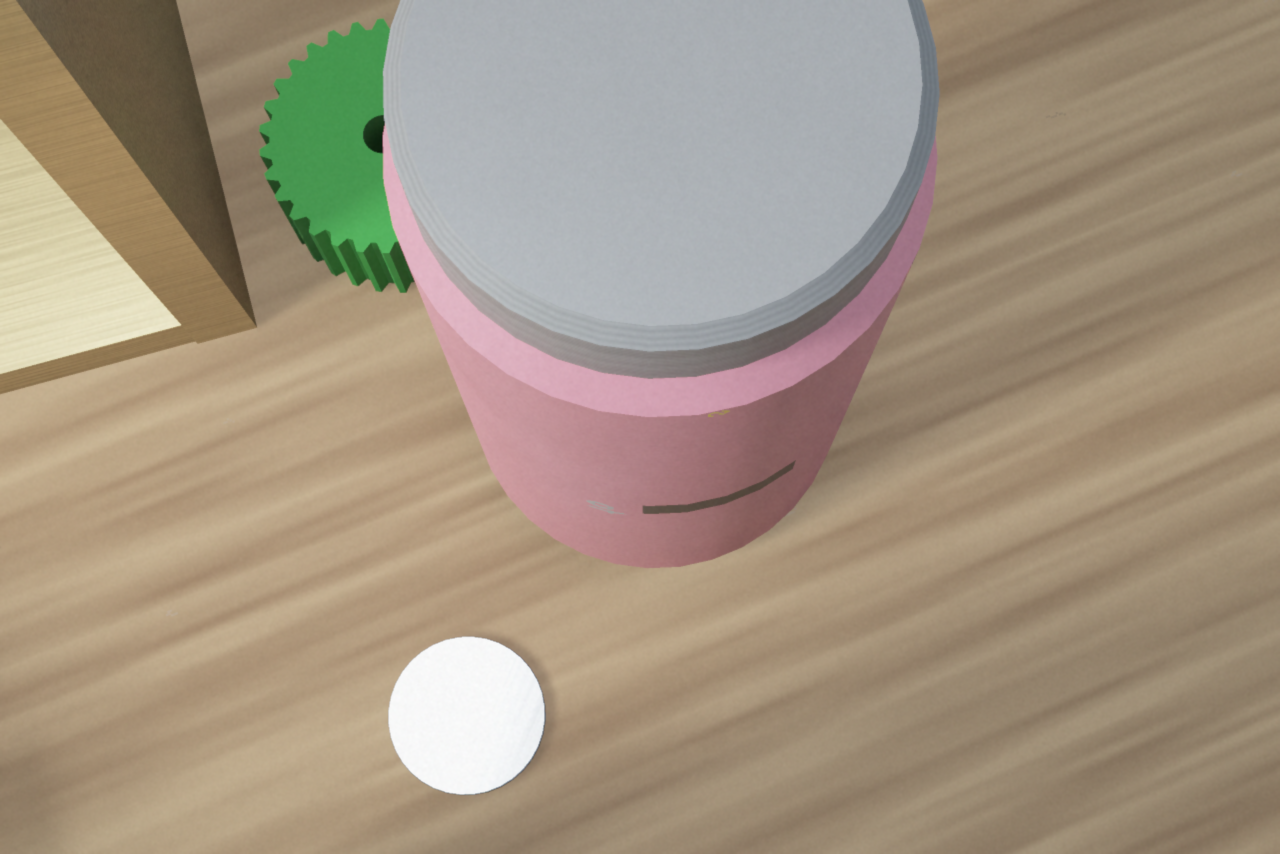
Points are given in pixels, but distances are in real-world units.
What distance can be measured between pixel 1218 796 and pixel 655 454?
0.14m

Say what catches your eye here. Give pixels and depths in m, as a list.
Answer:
- jar (659, 243): 0.187 m

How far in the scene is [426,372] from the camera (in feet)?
1.06

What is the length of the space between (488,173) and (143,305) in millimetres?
144

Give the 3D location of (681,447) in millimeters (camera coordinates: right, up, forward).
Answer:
(5, -2, 220)

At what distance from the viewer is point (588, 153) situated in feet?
0.62

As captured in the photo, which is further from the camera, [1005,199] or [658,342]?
[1005,199]

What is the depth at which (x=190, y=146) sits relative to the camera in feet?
1.00

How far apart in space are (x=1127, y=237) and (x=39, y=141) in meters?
0.18

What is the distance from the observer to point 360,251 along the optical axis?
12.04 inches

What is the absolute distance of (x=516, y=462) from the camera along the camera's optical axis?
0.860 feet

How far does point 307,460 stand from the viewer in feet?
1.05

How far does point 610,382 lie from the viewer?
202 millimetres

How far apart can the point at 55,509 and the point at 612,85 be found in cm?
16.6

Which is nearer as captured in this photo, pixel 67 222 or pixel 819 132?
pixel 819 132

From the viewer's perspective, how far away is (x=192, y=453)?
0.32m

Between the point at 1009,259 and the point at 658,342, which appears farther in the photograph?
the point at 1009,259

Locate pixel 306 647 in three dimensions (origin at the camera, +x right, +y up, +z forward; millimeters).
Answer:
(-54, -36, 314)
